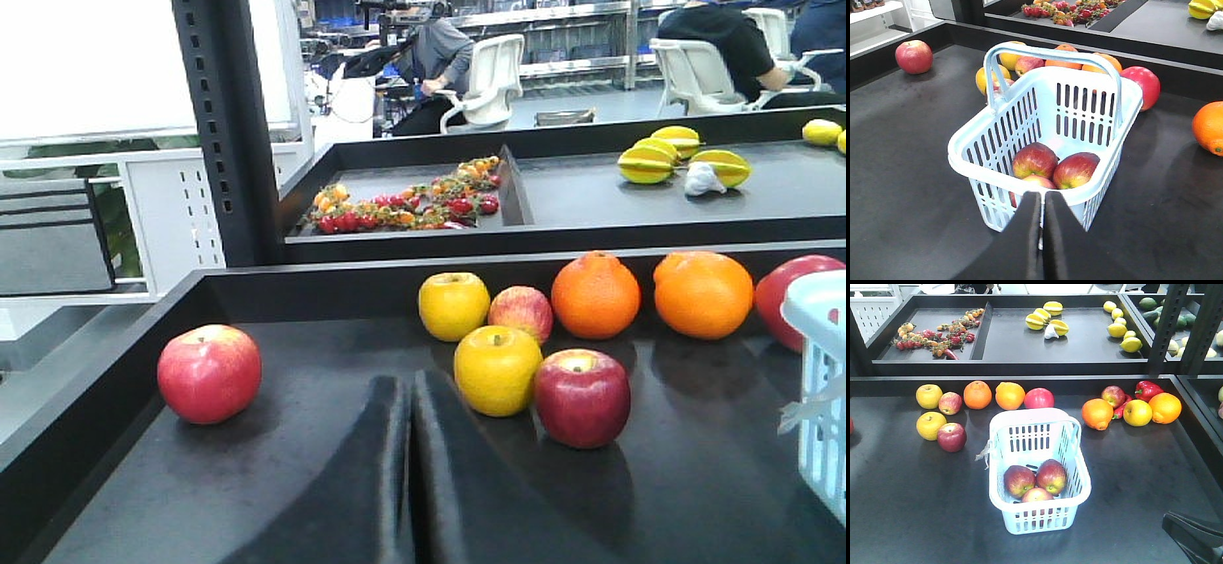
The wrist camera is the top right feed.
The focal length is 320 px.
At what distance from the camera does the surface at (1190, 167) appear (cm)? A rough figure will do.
56 centimeters.
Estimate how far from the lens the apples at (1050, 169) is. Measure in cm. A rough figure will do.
50 centimeters.
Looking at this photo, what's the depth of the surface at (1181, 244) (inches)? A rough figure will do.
18 inches.
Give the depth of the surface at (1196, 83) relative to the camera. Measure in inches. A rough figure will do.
28 inches.
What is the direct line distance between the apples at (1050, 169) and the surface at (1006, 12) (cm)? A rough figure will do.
98 centimeters.
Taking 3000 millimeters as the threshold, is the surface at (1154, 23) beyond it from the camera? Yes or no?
No.
